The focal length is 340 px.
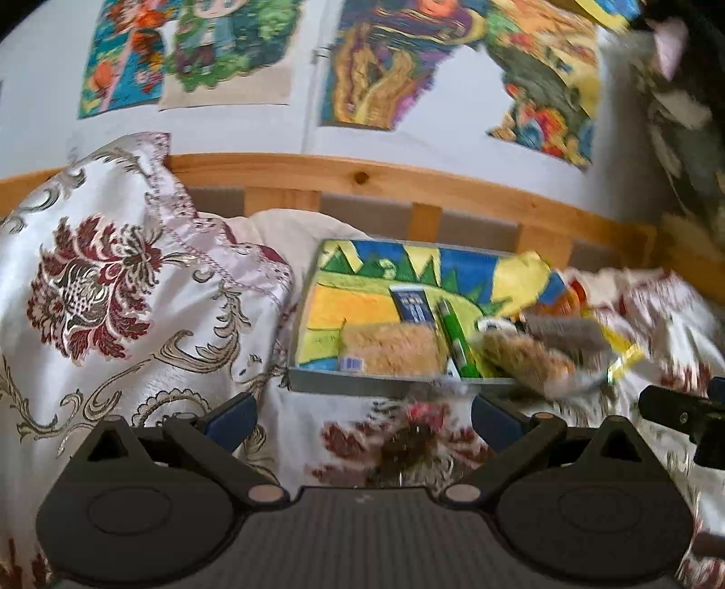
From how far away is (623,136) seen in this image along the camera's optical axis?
0.481 meters

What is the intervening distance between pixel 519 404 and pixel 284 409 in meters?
0.224

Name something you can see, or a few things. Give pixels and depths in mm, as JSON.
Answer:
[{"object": "shallow grey tray", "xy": [363, 386], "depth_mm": 299}, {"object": "tan cracker pack", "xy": [390, 349], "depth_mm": 328}, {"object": "blue packet", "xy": [410, 306], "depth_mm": 412}, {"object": "wooden bed rail", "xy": [408, 177], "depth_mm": 476}, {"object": "green stick pack", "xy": [458, 340], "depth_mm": 357}]

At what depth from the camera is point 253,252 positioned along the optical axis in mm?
389

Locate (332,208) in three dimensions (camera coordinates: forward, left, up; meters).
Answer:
(0.502, 0.051, 0.165)

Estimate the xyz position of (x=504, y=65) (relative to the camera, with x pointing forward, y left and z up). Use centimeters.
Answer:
(44.5, -25.2, 45.0)

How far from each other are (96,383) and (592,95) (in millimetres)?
872

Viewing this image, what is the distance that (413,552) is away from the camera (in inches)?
1.72

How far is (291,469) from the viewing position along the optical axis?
0.221 meters

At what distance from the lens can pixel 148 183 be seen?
0.338 m

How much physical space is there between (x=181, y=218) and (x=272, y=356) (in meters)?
0.242

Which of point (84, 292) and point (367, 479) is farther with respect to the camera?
point (84, 292)

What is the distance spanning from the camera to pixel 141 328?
0.893 ft

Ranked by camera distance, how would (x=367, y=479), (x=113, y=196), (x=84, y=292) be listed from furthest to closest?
(x=113, y=196)
(x=84, y=292)
(x=367, y=479)

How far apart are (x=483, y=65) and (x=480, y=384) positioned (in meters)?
0.540

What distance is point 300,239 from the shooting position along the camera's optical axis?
0.458m

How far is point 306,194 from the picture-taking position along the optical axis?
485 mm

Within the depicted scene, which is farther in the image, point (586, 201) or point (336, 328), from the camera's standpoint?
point (586, 201)
